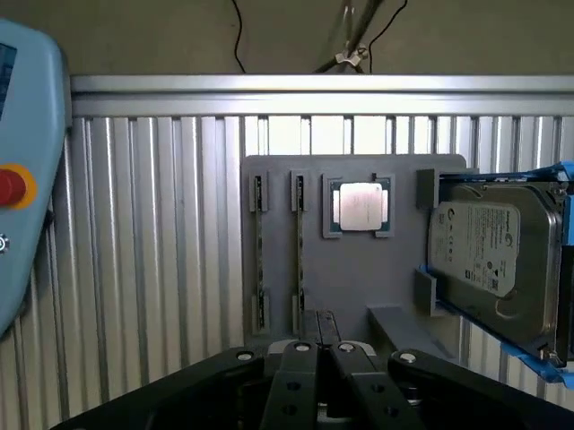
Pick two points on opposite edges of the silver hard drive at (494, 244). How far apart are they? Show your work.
True span ≈ 9.9 cm
Edges: (490, 329), (498, 183)
Span in pixels = √((498 - 490)² + (329 - 183)²) = 146 px
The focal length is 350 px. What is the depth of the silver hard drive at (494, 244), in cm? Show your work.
Distance from the camera = focal length · true span / span in pixels = 350 · 9.9 / 146 = 23.7 cm
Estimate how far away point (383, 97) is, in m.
0.328
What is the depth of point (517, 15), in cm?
114.2
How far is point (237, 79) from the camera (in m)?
0.322
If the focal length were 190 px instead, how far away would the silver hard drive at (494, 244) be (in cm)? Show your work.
Distance from the camera = focal length · true span / span in pixels = 190 · 9.9 / 146 = 12.9 cm
